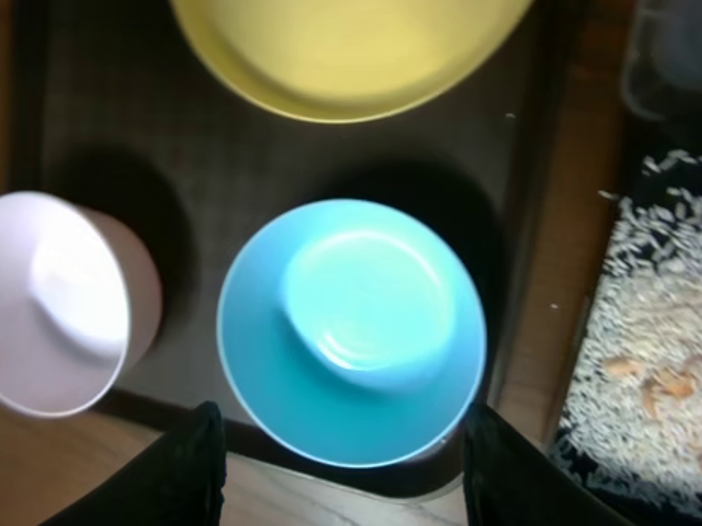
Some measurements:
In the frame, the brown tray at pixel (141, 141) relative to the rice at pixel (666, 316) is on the left.
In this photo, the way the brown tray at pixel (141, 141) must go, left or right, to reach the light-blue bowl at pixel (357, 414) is right.
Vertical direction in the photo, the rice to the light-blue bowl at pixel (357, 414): down.
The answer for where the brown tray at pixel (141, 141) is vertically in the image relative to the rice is up.
